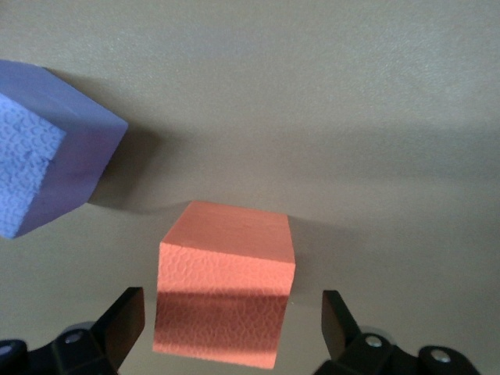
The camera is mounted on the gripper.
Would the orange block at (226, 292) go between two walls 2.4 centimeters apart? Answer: no
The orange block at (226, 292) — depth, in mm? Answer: From the viewpoint of this photo, the orange block at (226, 292) is 132 millimeters away.
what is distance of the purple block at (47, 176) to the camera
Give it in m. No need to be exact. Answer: The purple block at (47, 176) sits 0.13 meters from the camera.
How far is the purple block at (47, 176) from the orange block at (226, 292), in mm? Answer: In the real scene, the purple block at (47, 176) and the orange block at (226, 292) are separated by 91 millimeters, point to point.
